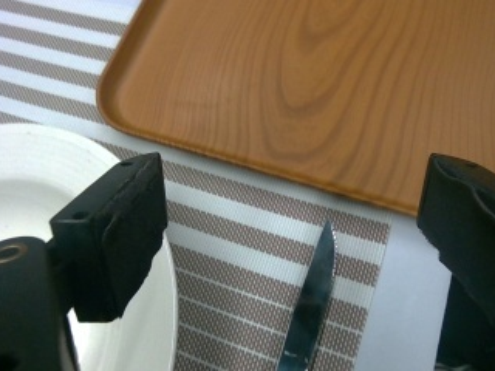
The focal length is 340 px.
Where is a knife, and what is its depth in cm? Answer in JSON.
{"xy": [313, 302], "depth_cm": 16.9}
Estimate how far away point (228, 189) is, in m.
0.195
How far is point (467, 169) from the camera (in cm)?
9.0
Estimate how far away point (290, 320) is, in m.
0.171
